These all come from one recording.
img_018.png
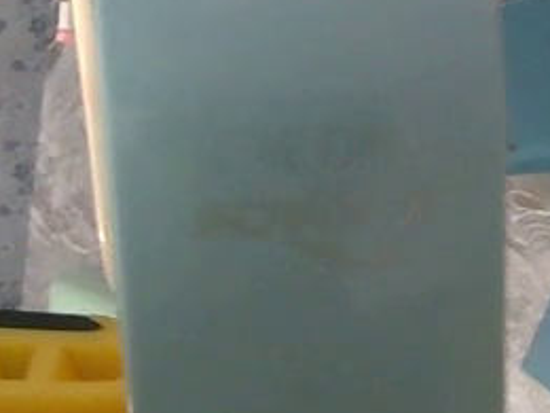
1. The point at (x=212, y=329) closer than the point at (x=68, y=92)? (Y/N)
Y
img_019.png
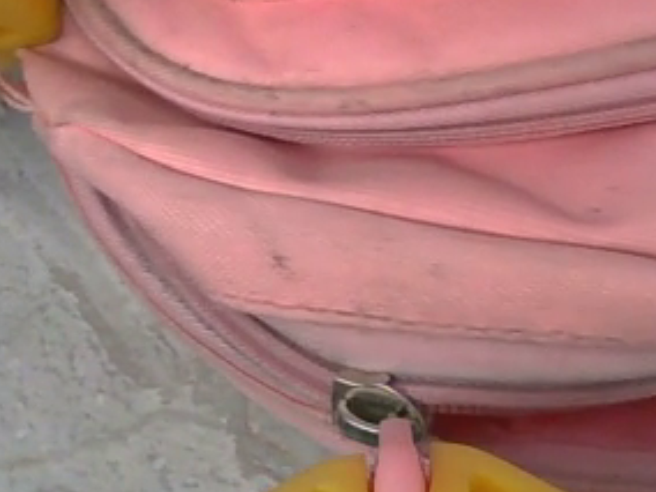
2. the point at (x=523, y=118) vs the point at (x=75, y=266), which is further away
the point at (x=75, y=266)
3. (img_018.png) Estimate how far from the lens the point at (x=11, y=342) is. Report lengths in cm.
13.9 cm
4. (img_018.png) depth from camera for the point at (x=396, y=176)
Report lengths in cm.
6.2 cm
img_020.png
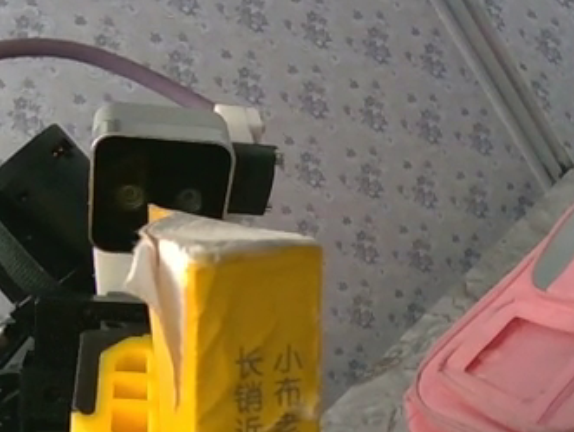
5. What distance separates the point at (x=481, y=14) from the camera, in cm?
94.3 cm
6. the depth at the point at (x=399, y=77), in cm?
93.3 cm
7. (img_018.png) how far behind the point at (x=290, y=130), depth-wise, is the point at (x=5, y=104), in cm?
62.4 cm
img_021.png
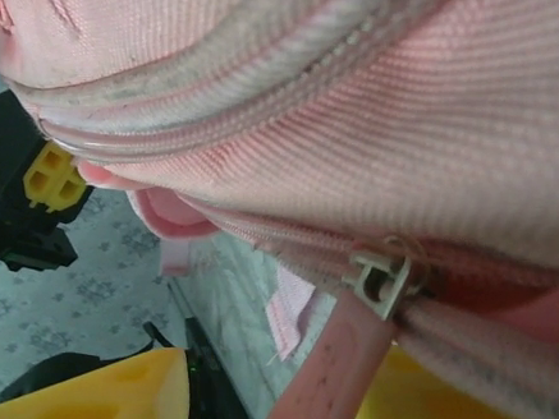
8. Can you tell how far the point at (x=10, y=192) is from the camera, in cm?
22.4 cm
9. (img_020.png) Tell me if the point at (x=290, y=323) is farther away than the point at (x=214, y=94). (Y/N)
N
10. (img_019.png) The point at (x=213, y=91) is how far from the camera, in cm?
13.8 cm
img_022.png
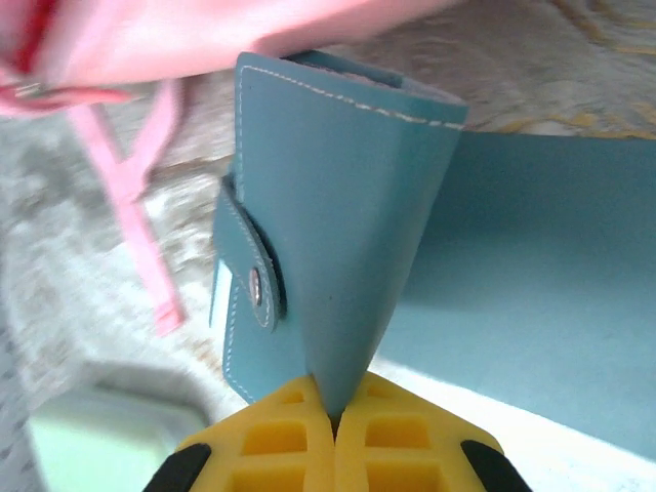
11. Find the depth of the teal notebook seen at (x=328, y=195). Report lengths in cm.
6.8 cm
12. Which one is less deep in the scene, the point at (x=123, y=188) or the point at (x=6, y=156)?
the point at (x=123, y=188)
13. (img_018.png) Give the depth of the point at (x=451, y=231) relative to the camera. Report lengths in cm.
6.2 cm
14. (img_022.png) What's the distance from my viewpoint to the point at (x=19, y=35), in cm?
12.1 cm
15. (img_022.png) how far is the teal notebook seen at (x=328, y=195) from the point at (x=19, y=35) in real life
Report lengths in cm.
12.2 cm
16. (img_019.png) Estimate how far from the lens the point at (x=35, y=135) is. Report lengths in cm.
25.9 cm
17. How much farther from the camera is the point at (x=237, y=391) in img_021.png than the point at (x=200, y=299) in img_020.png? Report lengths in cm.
28.0 cm
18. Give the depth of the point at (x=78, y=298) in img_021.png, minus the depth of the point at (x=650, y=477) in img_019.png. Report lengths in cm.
52.3 cm
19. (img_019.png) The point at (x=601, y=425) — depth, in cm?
13.8 cm
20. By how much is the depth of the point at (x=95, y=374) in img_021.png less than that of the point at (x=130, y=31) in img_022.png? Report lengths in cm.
2.9 cm
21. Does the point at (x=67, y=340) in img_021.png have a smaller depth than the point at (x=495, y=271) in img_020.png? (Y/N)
Y
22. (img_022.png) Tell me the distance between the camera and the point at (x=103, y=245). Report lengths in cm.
29.8 cm
